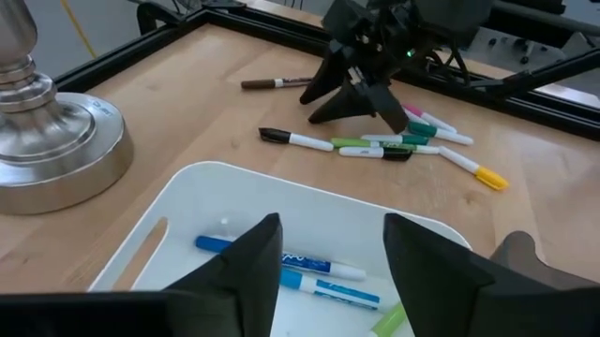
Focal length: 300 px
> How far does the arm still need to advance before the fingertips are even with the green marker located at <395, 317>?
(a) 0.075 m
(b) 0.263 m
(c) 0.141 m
(a) 0.075 m
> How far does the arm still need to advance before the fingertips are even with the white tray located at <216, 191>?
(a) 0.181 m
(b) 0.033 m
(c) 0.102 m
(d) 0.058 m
(c) 0.102 m
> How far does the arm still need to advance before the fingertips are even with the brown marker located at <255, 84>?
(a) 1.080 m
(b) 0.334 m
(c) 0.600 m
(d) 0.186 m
(b) 0.334 m
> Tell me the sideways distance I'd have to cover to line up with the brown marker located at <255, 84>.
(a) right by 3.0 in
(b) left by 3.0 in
(b) left by 3.0 in
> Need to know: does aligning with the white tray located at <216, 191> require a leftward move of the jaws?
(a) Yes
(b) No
(a) Yes
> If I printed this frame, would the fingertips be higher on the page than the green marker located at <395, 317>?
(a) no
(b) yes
(b) yes
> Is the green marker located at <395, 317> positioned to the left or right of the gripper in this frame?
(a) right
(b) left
(a) right
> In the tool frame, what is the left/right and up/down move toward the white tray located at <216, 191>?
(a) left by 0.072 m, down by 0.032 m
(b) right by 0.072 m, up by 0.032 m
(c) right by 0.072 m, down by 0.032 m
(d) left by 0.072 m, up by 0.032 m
(a) left by 0.072 m, down by 0.032 m
